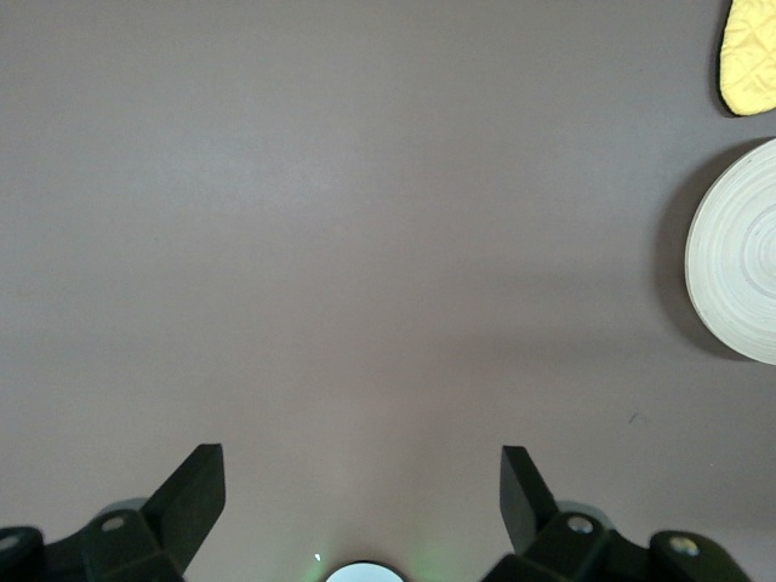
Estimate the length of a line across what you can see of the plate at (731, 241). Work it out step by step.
Physical span ≈ 23.0 cm
Edges: (730, 166), (730, 347)
Apparent span = 347 − 166 = 181 px
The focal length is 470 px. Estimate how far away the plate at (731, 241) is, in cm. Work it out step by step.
Depth = focal length × physical span ÷ apparent span = 470 × 23.0 ÷ 181 = 59.7 cm
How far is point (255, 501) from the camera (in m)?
0.717
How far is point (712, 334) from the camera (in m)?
0.648
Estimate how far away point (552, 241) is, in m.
0.633
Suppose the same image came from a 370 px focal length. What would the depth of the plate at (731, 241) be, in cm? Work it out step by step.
Depth = focal length × physical span ÷ apparent span = 370 × 23.0 ÷ 181 = 47.0 cm
